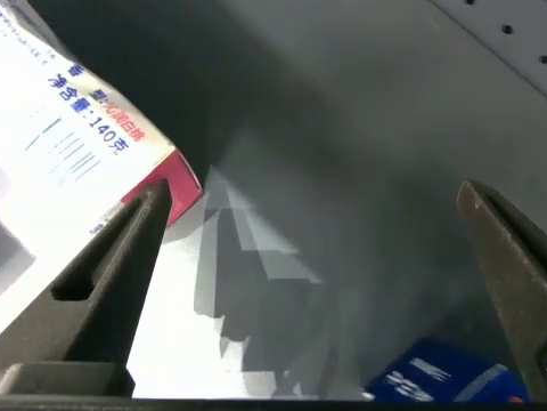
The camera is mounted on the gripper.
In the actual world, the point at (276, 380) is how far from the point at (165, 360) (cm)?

about 4.9 cm

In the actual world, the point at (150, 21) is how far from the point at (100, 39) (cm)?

about 2.8 cm

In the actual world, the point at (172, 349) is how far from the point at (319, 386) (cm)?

about 6.8 cm

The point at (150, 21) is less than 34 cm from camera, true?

yes

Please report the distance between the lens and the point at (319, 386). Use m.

about 0.168 m

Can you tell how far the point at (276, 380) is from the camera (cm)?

about 16.7 cm

